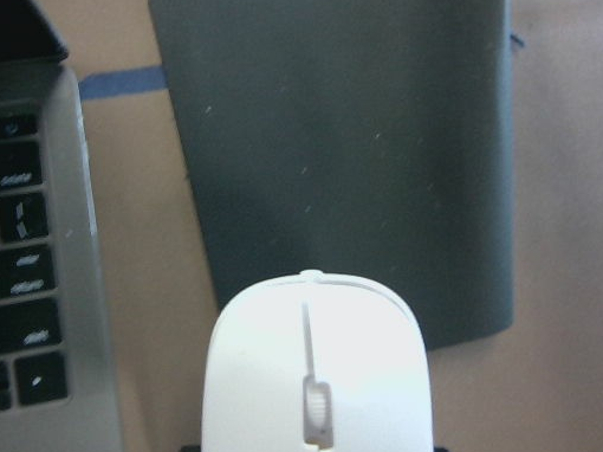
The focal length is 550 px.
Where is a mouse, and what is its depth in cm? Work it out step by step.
Pixel: (316, 373)
Endpoints: (206, 364), (427, 364)
Size in pixels = 427 - 206 = 221 px
Physical size: about 5.3 cm
Depth = focal length * physical size / size in pixels = 550 * 5.3 / 221 = 13.2 cm
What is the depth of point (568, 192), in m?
0.23
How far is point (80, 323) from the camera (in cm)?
19.7
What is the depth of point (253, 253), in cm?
21.1
